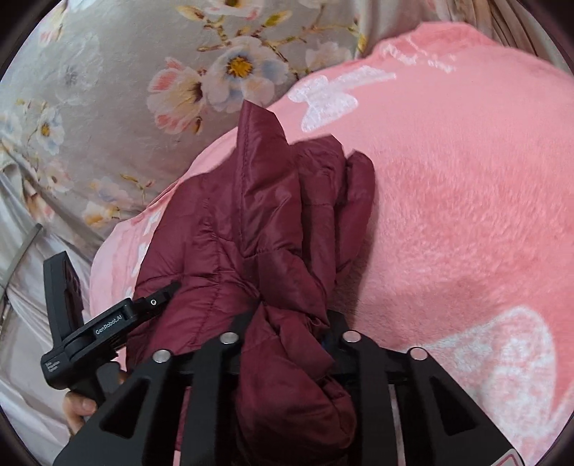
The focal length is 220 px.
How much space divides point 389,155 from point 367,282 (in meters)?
0.134

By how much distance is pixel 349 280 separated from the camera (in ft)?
0.506

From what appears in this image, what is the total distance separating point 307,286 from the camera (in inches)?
3.85

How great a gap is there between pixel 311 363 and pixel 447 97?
0.326 metres

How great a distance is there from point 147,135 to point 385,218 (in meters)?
0.626

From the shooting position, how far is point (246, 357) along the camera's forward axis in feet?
0.230

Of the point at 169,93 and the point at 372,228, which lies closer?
the point at 372,228

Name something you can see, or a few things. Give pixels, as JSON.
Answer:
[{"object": "floral sheet", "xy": [108, 90]}]

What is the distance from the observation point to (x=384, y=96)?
0.864 ft

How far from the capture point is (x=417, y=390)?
4.8cm

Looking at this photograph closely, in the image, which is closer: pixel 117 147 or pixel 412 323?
pixel 412 323

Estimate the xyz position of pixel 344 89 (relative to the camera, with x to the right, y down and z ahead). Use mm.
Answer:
(108, -292, 347)

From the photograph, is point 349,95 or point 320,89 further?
point 320,89

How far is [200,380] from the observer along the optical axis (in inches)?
2.16

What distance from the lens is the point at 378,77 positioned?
313 mm

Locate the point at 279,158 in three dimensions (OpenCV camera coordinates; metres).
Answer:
(-0.005, -0.049, 0.124)

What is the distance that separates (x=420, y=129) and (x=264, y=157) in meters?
0.186

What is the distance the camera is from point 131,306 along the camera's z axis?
5.23 inches
